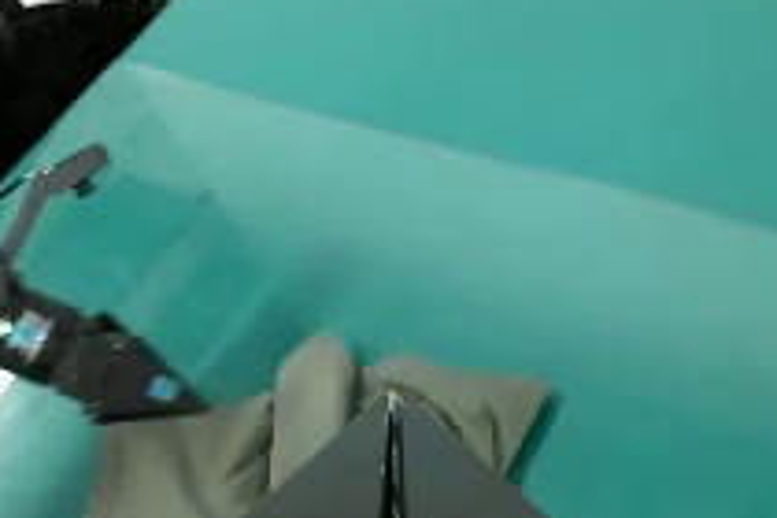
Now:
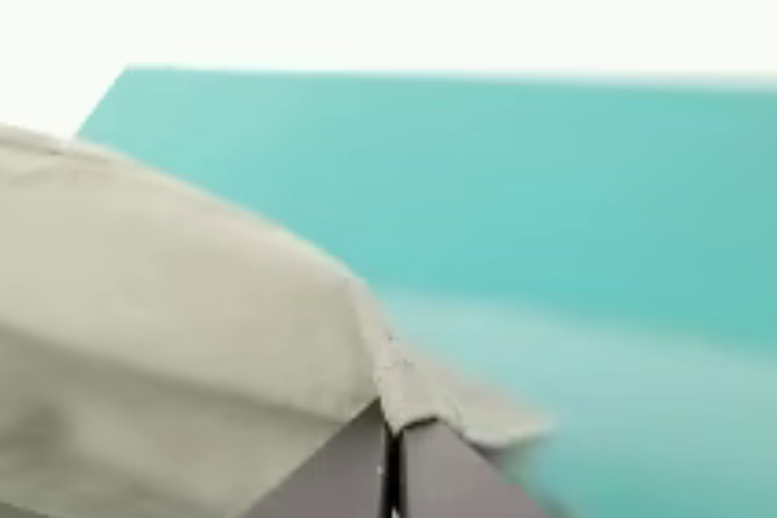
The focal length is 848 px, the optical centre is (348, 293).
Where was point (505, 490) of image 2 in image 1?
on the gripper
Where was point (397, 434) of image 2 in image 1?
on the gripper
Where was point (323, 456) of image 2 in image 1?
on the gripper
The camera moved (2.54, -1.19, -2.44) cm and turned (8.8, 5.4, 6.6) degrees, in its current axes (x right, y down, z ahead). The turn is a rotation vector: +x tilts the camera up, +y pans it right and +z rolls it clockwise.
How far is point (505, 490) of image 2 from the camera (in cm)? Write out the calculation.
Same point in image 1: it moves with the camera, so can't triangulate
Depth ≈ 12.1 cm
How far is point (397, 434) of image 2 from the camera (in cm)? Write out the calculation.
Same point in image 1: it moves with the camera, so can't triangulate
Depth ≈ 15.0 cm
